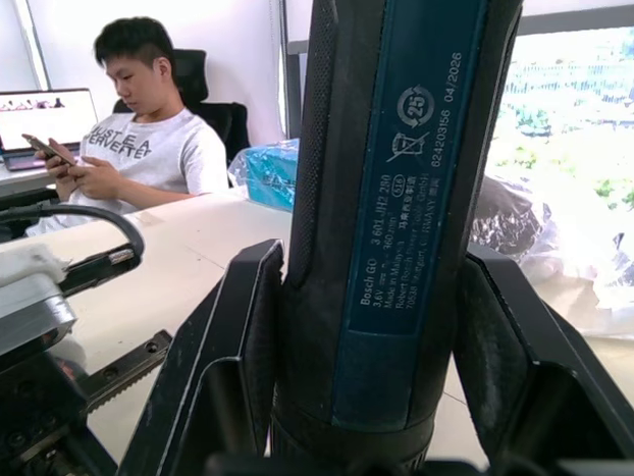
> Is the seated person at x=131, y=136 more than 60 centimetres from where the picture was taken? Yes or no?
yes
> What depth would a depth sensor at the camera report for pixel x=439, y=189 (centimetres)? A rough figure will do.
Depth: 7 centimetres.
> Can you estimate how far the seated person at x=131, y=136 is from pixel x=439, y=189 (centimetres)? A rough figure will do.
About 117 centimetres, straight-line.
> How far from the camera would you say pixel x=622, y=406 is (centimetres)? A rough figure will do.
Somewhere near 6 centimetres.
